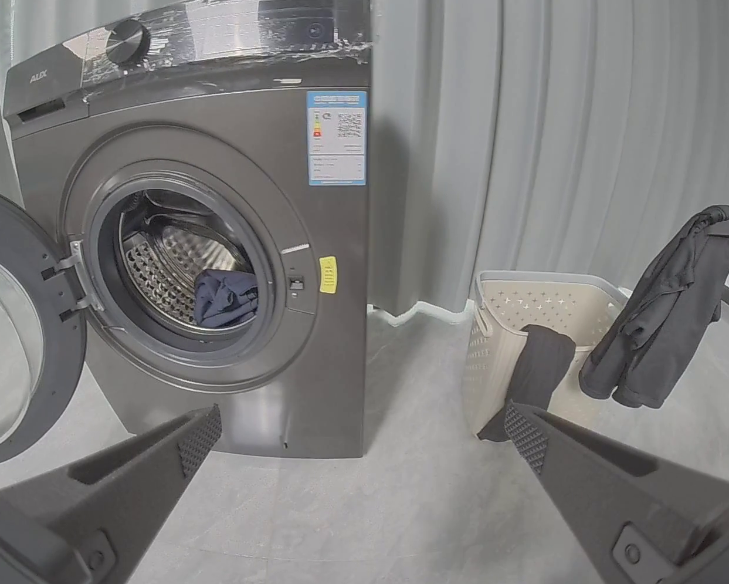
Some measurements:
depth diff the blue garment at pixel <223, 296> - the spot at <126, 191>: 25.9 cm
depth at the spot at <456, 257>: 105.2 cm
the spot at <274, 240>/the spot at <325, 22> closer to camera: the spot at <325, 22>
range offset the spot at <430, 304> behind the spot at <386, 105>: 39.6 cm
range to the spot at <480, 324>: 63.4 cm
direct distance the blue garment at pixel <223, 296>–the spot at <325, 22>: 52.1 cm
